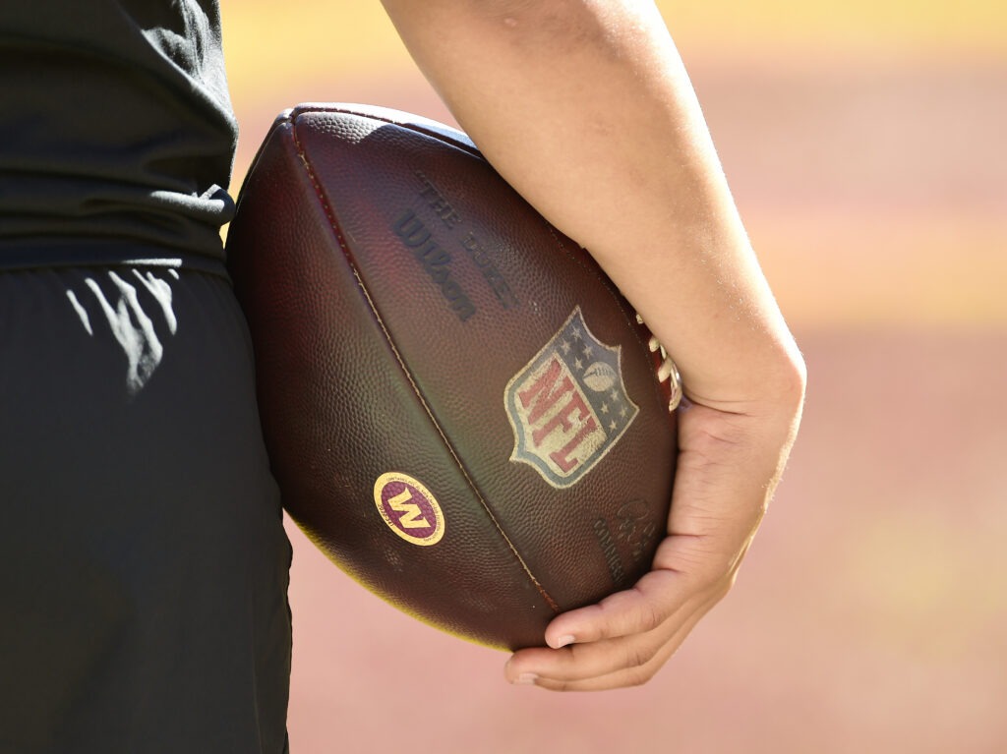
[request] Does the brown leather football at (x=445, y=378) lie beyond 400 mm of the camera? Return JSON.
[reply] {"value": true}
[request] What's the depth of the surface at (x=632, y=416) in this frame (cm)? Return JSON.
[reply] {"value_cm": 71.5}
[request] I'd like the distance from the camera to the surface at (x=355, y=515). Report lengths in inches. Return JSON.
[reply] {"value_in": 27.8}
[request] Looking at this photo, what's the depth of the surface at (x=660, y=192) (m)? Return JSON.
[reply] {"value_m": 0.635}
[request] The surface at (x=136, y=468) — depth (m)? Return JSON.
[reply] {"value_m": 0.587}
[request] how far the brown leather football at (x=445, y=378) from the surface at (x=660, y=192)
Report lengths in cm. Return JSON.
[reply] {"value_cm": 12.1}
